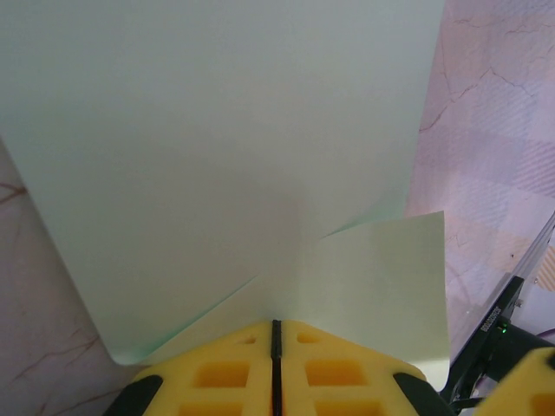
**Question:** The surface at (511,178) closer than the surface at (424,336)? Format: JSON
**Answer:** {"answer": false}

**Question:** Looking from the camera, how much further away is the surface at (253,320) than the surface at (229,109) (cm)? Format: JSON
**Answer:** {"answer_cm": 2.5}

**Question:** Guess how far the surface at (434,214) is from the lens. Measure in cm. Format: JSON
**Answer:** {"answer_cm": 10.1}

**Question:** Find the depth of the surface at (269,48). Measure in cm. Format: JSON
**Answer:** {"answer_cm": 6.4}

**Question:** Camera-to-surface at (259,182) range (cm)? Format: JSON
**Answer:** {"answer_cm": 7.3}

